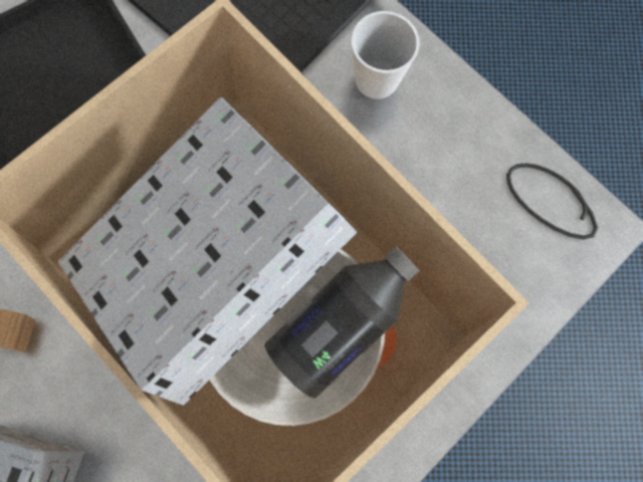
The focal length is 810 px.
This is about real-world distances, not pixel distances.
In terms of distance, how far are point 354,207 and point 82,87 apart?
1.185 feet

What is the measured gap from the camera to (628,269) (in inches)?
74.13

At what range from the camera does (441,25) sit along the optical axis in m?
2.02

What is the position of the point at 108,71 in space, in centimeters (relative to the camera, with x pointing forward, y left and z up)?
(97.3, 25.7, 20.4)

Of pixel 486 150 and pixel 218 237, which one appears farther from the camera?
pixel 486 150

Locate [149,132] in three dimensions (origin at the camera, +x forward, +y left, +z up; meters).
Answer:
(0.854, 0.182, 0.115)

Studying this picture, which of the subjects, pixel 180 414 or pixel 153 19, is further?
pixel 153 19

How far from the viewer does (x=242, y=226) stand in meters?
0.66

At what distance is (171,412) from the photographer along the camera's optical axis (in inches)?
29.57

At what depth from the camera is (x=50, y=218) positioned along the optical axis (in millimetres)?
840

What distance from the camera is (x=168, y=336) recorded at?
644mm

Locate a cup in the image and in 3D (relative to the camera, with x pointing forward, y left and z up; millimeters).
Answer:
[383, 51], at (972, -74, 228)

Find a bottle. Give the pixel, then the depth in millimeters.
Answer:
[341,322], 683 millimeters

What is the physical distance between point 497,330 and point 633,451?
127.2 centimetres

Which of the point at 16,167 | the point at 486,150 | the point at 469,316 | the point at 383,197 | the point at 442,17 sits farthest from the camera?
the point at 442,17

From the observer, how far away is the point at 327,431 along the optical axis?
2.877 feet

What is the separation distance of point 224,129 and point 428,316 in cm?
34.6

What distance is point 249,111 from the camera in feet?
3.14

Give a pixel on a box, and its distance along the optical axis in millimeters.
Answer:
(202,253), 662 millimeters

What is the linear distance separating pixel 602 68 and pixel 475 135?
1.20m
